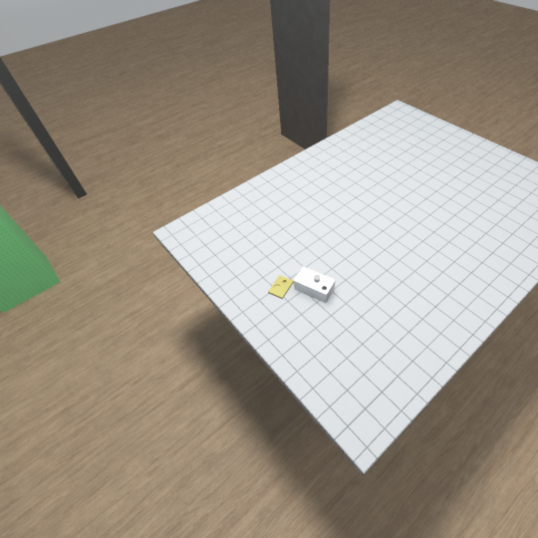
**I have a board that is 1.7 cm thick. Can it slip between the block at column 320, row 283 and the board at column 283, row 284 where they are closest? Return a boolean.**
false

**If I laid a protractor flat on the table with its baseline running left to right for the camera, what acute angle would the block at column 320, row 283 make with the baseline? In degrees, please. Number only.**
32

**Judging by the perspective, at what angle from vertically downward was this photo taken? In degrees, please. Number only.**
39

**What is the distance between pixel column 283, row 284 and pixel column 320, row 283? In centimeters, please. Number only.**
10.5

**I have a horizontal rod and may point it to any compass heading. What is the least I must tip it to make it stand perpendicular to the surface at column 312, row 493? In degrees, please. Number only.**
90

